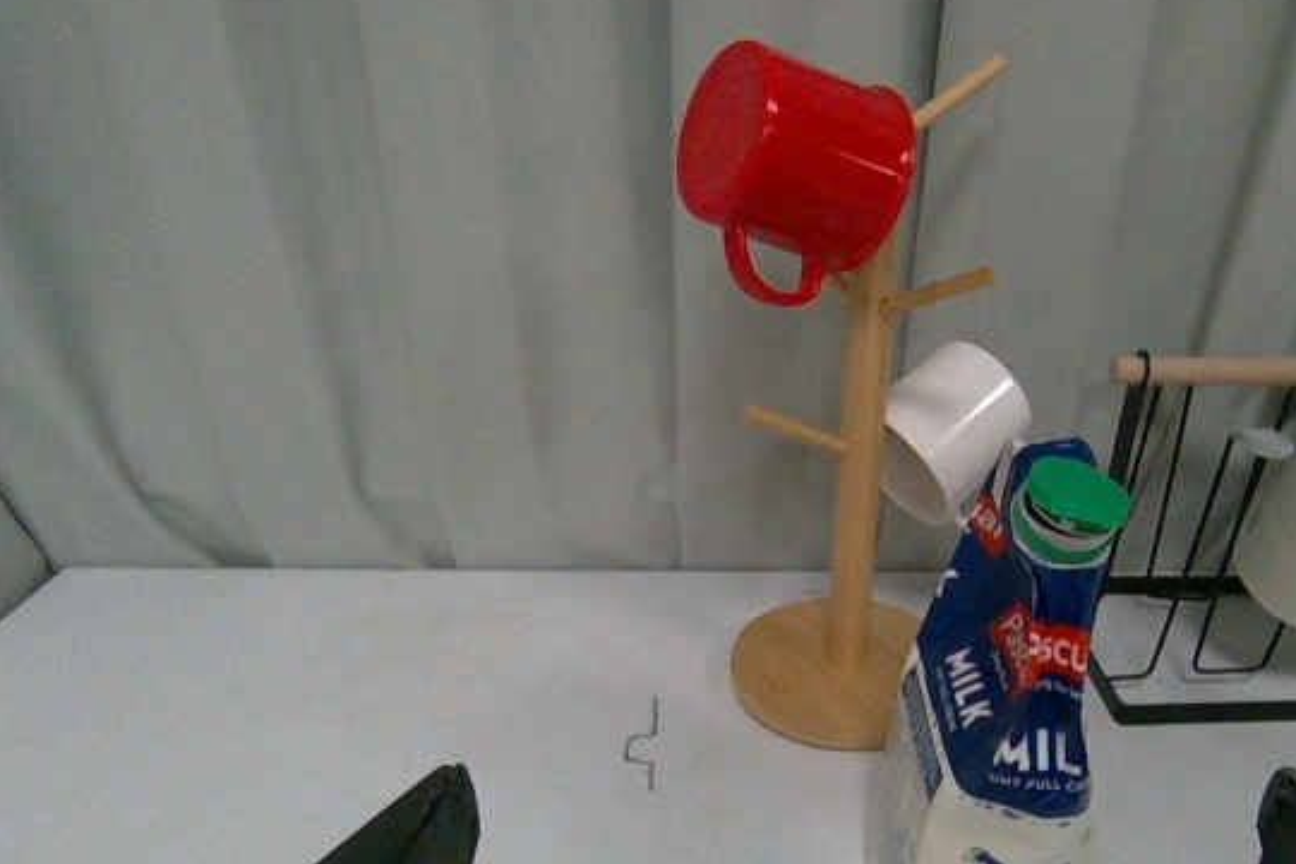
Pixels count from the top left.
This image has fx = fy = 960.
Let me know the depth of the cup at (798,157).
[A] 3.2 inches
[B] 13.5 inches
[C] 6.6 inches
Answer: B
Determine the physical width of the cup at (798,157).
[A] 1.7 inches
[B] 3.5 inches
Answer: B
